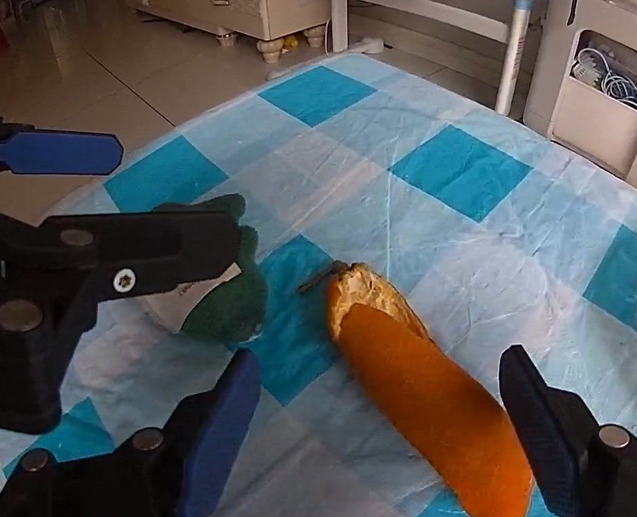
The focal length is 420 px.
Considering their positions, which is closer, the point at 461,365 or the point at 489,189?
the point at 461,365

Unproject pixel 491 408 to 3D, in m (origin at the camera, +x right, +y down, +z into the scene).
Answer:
(0.048, 0.043, 0.106)

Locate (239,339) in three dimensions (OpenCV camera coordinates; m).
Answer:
(-0.027, 0.027, 0.137)

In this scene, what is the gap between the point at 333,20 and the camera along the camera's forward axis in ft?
3.73

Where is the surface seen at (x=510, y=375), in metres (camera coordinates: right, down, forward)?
(0.049, 0.031, 0.099)

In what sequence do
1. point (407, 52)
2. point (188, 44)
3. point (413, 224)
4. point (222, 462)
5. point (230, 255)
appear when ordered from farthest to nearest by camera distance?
1. point (188, 44)
2. point (407, 52)
3. point (413, 224)
4. point (230, 255)
5. point (222, 462)

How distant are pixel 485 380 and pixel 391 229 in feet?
0.25

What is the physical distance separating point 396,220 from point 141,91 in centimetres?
137.4

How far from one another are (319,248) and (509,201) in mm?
92

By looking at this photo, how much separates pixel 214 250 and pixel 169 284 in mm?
16

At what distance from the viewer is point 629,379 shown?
119 mm

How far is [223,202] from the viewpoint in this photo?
0.567ft

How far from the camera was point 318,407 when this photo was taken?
0.430 feet

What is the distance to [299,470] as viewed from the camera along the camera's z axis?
0.12 metres

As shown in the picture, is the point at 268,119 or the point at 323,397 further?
the point at 268,119

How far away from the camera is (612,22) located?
541 millimetres

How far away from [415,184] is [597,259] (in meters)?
0.09

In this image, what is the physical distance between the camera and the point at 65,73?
1.58 meters

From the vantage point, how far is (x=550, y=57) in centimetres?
69.7

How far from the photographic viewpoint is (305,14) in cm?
117.0

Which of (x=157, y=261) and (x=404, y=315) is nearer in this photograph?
(x=157, y=261)

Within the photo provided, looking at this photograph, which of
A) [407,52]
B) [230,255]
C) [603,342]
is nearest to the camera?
[230,255]

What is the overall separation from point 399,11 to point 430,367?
4.585 ft
